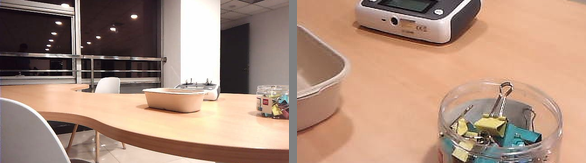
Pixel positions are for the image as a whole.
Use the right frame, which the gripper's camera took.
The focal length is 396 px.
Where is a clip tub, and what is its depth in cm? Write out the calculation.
Pixel: (500, 151)
Edge pixels: (438, 152), (559, 152)
Apparent size = 559 - 438 = 121 px
Actual size ≈ 9.1 cm
Depth = focal length × actual size / apparent size = 396 × 9.1 / 121 = 29.8 cm
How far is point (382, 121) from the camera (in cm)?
40.5
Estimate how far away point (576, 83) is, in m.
0.487
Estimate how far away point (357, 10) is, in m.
0.612
